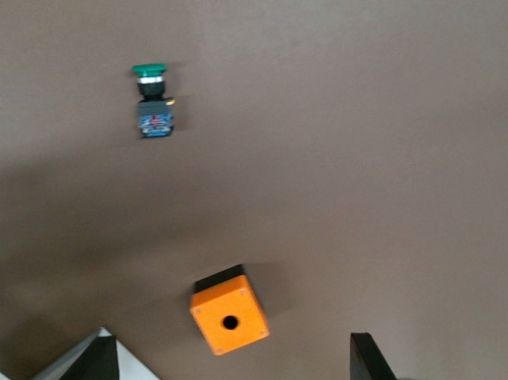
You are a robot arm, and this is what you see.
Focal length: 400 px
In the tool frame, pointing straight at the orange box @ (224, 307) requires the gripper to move down.
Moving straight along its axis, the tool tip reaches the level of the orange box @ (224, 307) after 12.0 inches.
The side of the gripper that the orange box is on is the left.
